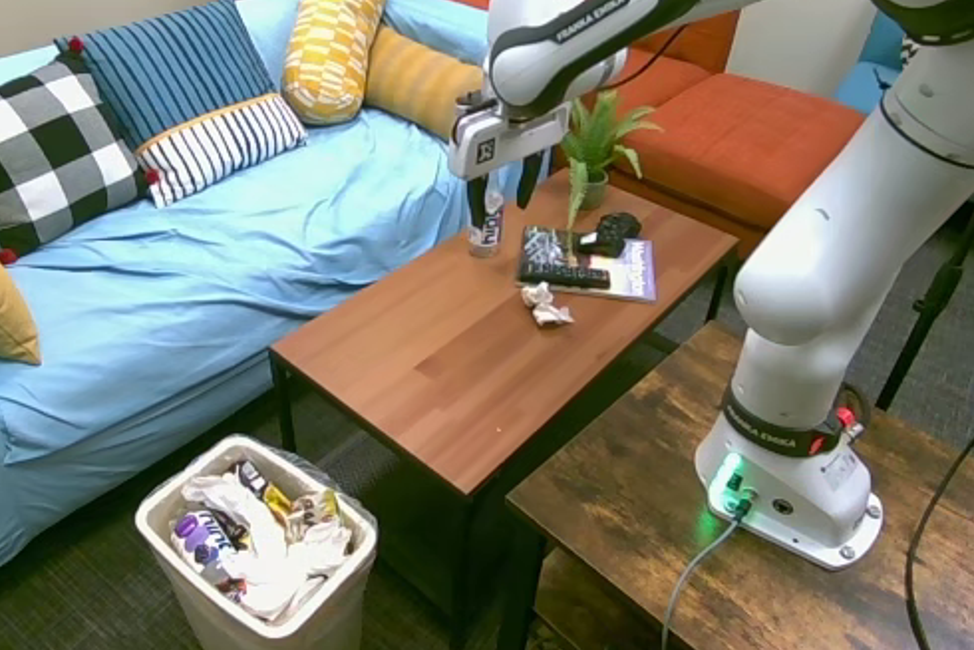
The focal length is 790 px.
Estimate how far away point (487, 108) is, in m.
0.997
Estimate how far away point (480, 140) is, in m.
0.996
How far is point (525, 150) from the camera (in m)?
1.068
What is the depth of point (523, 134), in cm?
105.0
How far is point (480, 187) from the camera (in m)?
1.053
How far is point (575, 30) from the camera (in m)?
0.789
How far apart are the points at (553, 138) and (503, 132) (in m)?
0.106
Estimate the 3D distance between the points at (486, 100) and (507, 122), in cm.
4.1
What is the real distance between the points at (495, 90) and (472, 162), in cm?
15.0
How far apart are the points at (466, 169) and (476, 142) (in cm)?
3.8
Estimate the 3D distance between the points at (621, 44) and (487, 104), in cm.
25.3
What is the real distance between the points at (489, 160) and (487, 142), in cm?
2.6
